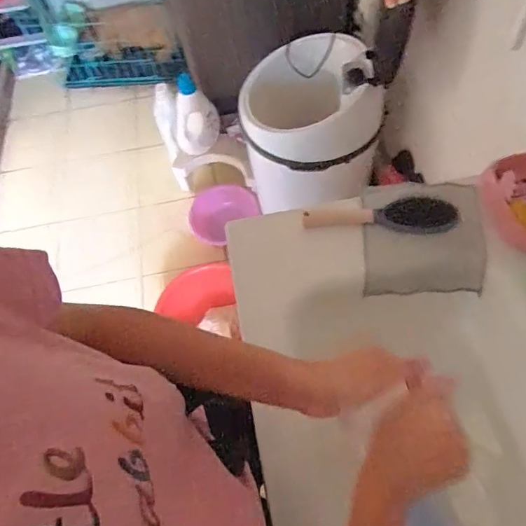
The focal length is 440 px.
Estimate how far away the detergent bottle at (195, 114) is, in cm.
155.2
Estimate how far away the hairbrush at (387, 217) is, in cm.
67.2
